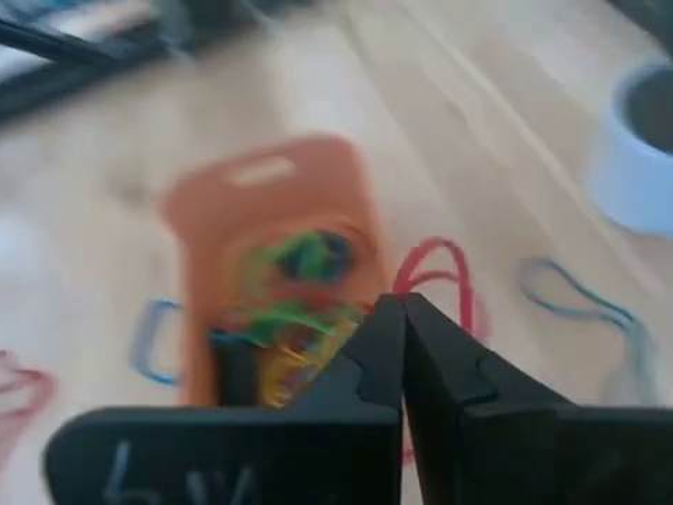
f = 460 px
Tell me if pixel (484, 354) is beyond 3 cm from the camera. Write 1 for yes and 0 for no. 1
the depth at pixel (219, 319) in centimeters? About 33.5 cm.
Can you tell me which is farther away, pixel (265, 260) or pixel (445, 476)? Pixel (265, 260).
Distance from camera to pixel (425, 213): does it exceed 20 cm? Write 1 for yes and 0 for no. 1
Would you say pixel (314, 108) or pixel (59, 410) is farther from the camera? Pixel (314, 108).
